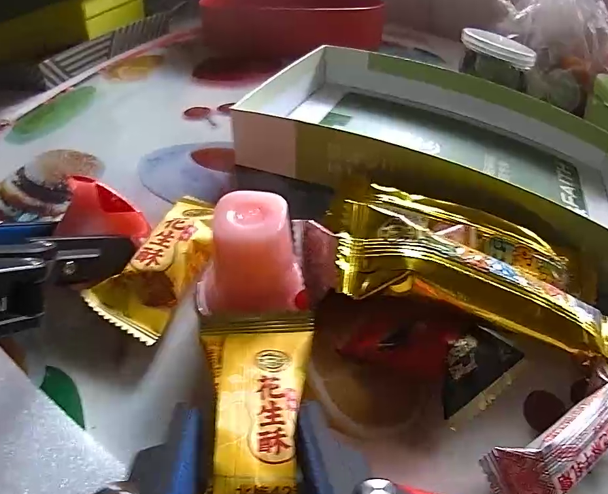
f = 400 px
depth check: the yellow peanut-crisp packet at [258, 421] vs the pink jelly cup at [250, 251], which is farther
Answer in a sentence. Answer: From the camera's viewpoint, the farther of the yellow peanut-crisp packet at [258, 421] and the pink jelly cup at [250, 251] is the pink jelly cup.
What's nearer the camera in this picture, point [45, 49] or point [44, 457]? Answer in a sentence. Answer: Looking at point [45, 49] and point [44, 457], the camera sits closer to point [44, 457].
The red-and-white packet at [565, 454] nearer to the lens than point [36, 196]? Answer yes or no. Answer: yes
